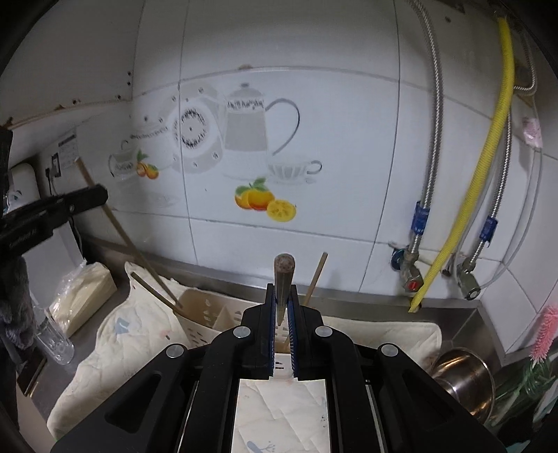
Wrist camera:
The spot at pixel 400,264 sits thirty-one centimetres from the camera.
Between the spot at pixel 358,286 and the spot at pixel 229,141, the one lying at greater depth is the spot at pixel 358,286.
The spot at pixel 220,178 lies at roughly thirty-two centimetres from the camera.
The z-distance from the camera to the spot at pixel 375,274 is thirty-five centimetres.
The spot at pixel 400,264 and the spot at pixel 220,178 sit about thirty-two centimetres from each other.
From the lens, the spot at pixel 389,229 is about thirty centimetres away.
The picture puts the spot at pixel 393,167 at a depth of twenty-six centimetres.
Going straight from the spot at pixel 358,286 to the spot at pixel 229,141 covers thirty-three centimetres.
